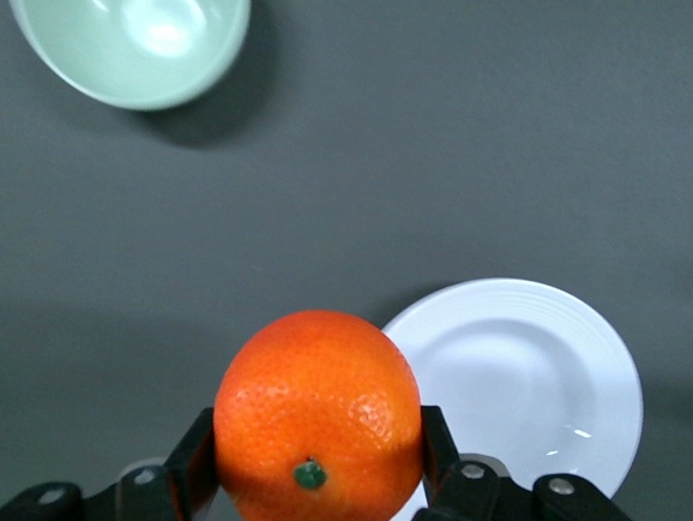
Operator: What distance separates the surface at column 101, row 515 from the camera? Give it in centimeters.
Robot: Estimated at 10.5 cm.
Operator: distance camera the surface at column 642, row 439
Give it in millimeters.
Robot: Estimated at 381 mm.
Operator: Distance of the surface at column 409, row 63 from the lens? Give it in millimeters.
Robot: It's about 341 mm away.
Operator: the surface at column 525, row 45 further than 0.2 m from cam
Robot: Yes.
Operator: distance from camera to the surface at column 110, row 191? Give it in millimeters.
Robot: About 345 mm from the camera.
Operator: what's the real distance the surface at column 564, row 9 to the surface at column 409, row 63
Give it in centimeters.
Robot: 12.1 cm or so.
